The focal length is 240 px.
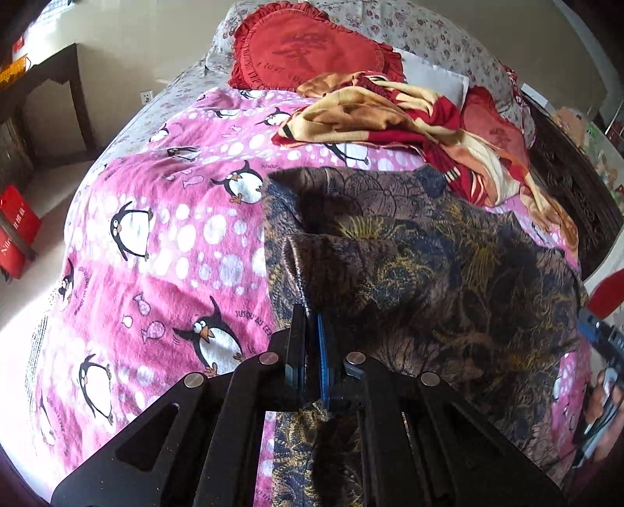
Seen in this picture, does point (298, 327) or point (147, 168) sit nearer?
point (298, 327)

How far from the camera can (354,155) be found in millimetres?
227

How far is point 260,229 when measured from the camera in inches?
7.23

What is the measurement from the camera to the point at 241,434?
0.05 metres

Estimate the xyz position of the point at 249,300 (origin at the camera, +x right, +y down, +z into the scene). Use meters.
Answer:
(-0.044, 0.033, 0.171)

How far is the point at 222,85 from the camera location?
45.8 centimetres

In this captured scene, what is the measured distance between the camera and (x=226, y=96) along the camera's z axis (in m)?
0.38

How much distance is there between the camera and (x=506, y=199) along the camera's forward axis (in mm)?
302

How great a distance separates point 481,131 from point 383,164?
689 millimetres

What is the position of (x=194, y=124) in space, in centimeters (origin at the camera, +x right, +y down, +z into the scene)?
(-17.5, -20.1, 29.9)

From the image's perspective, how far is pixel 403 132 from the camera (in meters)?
0.23

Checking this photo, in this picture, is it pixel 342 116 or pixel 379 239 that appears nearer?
pixel 379 239

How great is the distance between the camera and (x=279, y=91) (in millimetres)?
414

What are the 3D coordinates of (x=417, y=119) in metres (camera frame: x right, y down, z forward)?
(0.137, -0.171, 0.245)

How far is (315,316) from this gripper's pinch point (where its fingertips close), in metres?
0.02

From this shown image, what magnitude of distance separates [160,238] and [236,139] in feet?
0.51

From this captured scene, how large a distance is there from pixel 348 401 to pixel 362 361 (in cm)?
1.6

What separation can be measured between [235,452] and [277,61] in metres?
0.63

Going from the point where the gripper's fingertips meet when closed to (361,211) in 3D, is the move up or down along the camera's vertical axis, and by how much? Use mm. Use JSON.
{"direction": "up", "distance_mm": 71}

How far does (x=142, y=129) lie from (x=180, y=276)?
0.38 meters

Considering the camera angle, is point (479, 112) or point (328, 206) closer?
point (328, 206)

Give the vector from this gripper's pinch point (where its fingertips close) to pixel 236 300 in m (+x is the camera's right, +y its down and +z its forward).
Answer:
(-0.053, -0.002, 0.038)

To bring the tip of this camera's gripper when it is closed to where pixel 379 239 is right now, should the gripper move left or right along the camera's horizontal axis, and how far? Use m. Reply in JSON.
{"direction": "right", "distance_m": 0.048}

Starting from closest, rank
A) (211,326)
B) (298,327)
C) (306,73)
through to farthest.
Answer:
(298,327) < (211,326) < (306,73)

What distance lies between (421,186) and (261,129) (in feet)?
0.64

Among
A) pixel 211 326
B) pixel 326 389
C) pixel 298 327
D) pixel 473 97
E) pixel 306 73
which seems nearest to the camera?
pixel 326 389

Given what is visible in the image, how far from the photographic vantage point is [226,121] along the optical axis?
30.9cm
